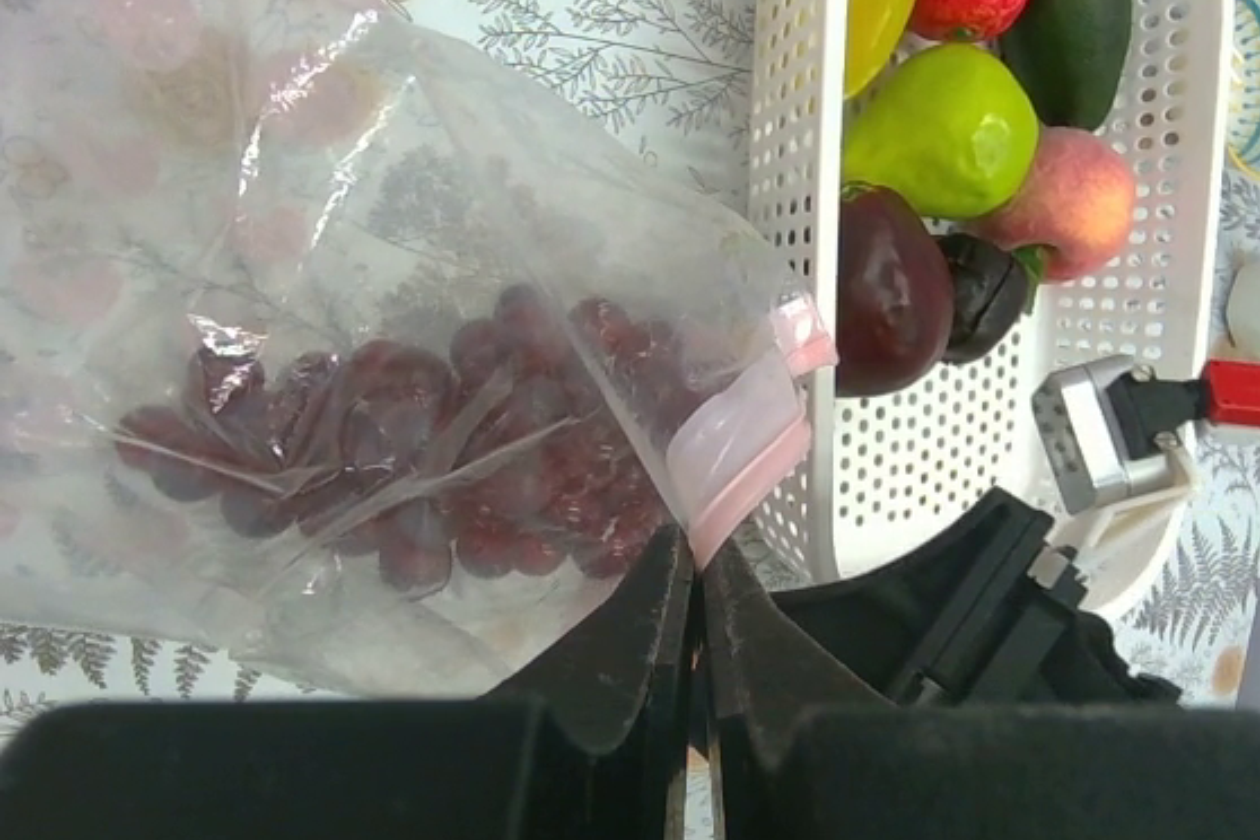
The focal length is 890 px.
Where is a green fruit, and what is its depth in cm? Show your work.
Location: (945, 134)
Edges: (874, 98), (1027, 165)
Apparent size = √((1027 − 874)² + (165 − 98)²) = 167 px
True size ≈ 7.2 cm
Distance from the camera = focal length × true size ÷ apparent size = 890 × 7.2 ÷ 167 = 38.4 cm
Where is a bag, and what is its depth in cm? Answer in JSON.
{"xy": [373, 360], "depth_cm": 28.8}
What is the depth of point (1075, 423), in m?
0.248
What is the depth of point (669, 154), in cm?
36.5
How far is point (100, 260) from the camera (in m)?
0.268
